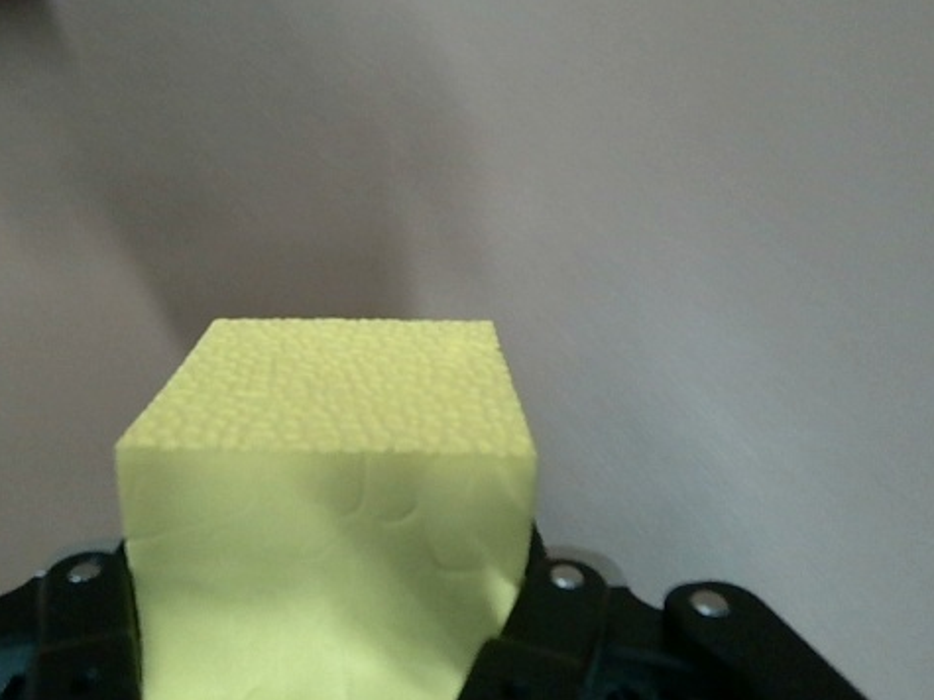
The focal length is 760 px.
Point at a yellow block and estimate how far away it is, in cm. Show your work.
Pixel: (329, 476)
Edges: (122, 512), (531, 512)
Span in the image = 531 - 122 = 409 px
True span ≈ 5.9 cm
Distance from the camera = focal length × true span / span in the image = 760 × 5.9 / 409 = 11.0 cm
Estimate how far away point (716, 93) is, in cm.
20.2
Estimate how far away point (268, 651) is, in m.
0.114
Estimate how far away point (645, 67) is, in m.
0.202
